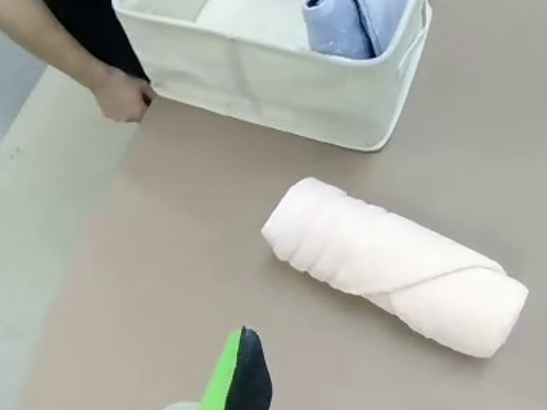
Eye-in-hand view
Query: Compared with panning left, does panning the camera right carry more or less chance of the white roll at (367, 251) blocking the middle of the view?
Result: More.
Query: In a selfie-style mirrored version of this photo, is the white roll on the right side?
Result: No.
